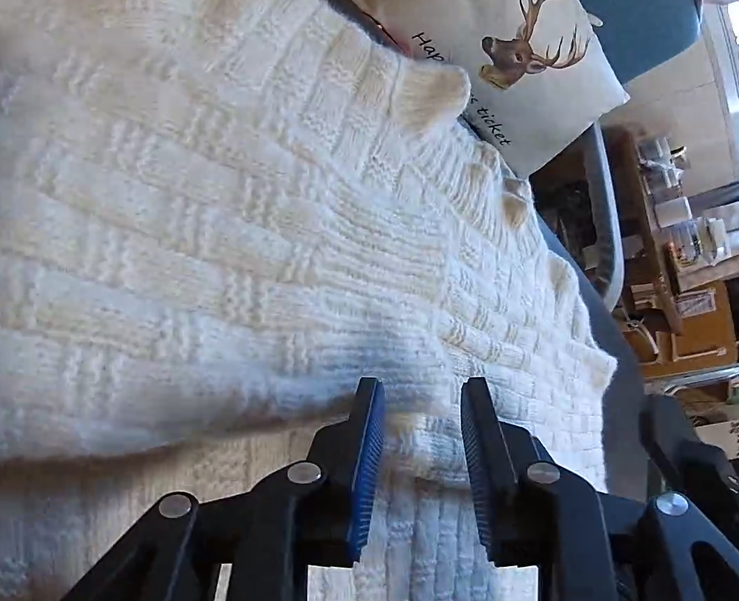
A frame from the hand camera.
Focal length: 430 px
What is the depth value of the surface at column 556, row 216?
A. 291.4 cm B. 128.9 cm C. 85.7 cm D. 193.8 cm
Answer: B
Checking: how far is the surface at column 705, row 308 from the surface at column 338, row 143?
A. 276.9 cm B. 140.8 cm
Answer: B
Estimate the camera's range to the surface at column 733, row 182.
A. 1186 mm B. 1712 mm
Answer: A
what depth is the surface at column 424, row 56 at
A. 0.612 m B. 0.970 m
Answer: A
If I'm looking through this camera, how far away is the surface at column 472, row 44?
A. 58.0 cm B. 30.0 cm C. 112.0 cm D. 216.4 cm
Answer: A
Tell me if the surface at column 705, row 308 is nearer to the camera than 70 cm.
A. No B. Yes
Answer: A
